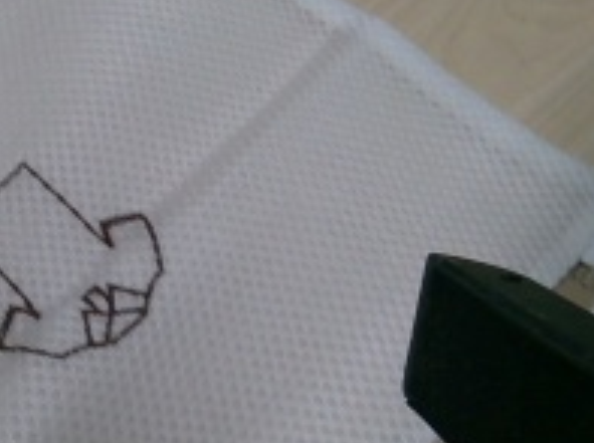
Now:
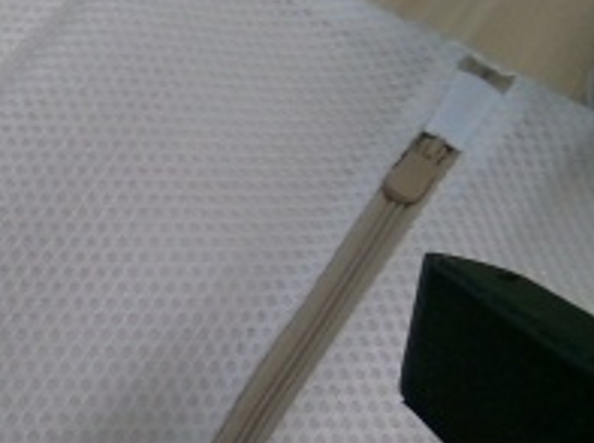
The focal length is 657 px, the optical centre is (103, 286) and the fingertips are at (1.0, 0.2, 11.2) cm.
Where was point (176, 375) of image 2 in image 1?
out of view
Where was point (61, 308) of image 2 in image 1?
[257, 384]
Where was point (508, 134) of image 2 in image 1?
out of view
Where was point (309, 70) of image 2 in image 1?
[479, 193]
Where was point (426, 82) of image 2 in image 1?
[585, 216]
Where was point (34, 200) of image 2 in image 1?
[238, 284]
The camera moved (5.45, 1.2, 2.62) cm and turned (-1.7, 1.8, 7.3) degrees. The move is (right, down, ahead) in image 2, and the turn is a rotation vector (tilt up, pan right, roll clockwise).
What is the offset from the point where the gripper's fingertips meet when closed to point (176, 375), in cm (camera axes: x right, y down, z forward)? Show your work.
Same point in image 1: out of view, so can't triangulate
Estimated depth ≈ 16.9 cm
Right of the camera = (x − centre x) × depth ÷ focal length = (176 − 103) × 16.9 ÷ 657 = 1.9 cm
Down from the camera = (y − centre y) × depth ÷ focal length = (375 − 286) × 16.9 ÷ 657 = 2.3 cm
Offset = (right, down, depth) − fingertips = (1.9, 2.3, 16.9) − (1.0, 0.2, 11.2) = (0.9, 2.1, 5.7) cm
If I closed now, would that point be between the fingertips? no
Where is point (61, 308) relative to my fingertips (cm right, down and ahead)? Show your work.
Same point in image 1: (257, 384)
Lens distortion: small
Without the rotation = (257, 384) rotated by (1.7, -1.8, -7.3) degrees = (245, 345)
Disparity in x = 245 − 61 = 184 px
Pixels from centre = 245 − 103 = 142 px
Depth = (focal length × move right − pixels from centre × move ahead) ÷ disparity = (657 × 5.45 − 142 × 2.62) ÷ 184 = (3580.65 − 372.04) ÷ 184 = 3208.61 ÷ 184 = 17.4 cm
Right of the camera = (x − centre x) × depth ÷ focal length = (61 − 103) × 17.4 ÷ 657 = -1.1 cm
Down from the camera = (y − centre y) × depth ÷ focal length = (308 − 286) × 17.4 ÷ 657 = 0.6 cm
Offset = (right, down, depth) − fingertips = (-1.1, 0.6, 17.4) − (1.0, 0.2, 11.2) = (-2.1, 0.4, 6.2) cm
If I closed now, would that point be between the fingertips? no
